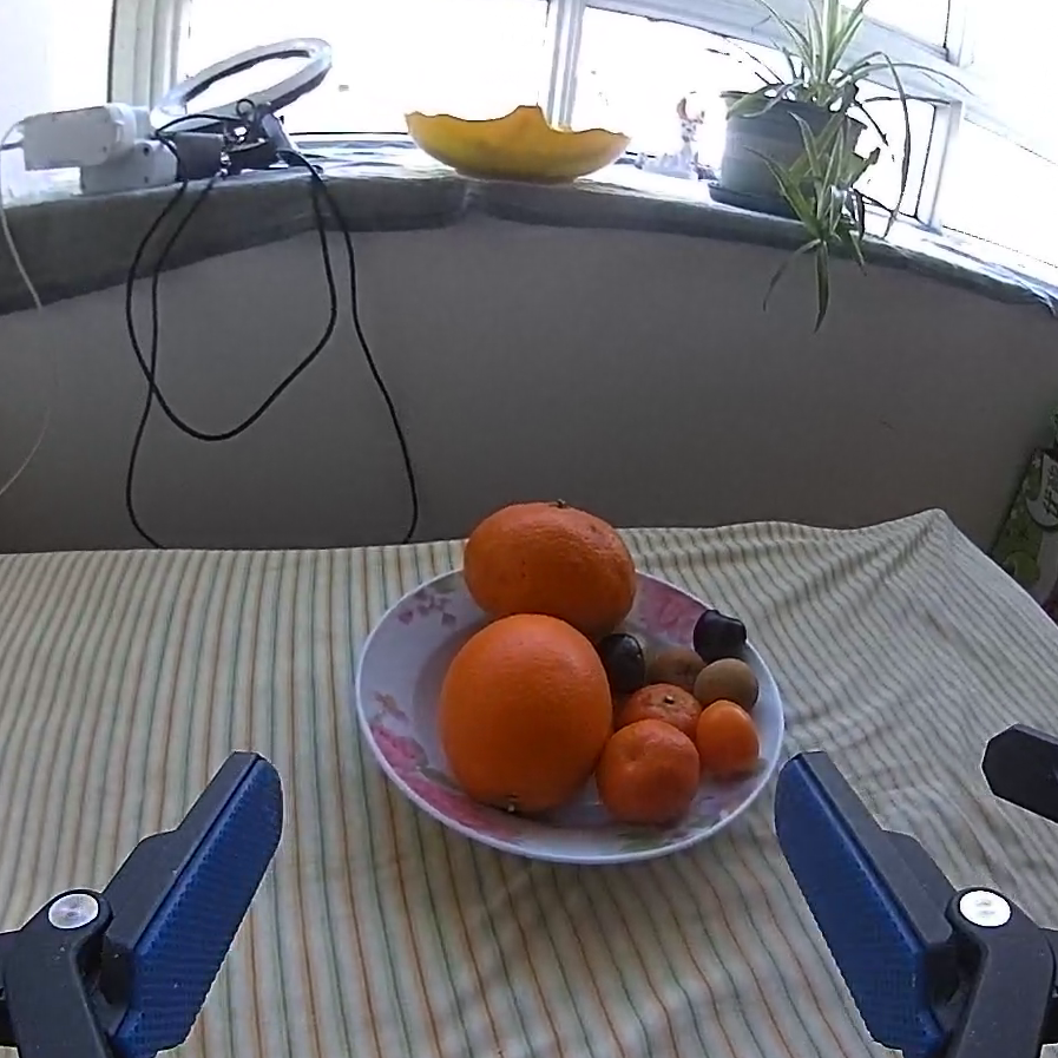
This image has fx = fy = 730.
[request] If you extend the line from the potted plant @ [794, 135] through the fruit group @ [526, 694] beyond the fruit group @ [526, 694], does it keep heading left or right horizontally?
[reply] left
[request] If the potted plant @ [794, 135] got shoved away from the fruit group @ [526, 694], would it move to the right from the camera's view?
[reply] yes
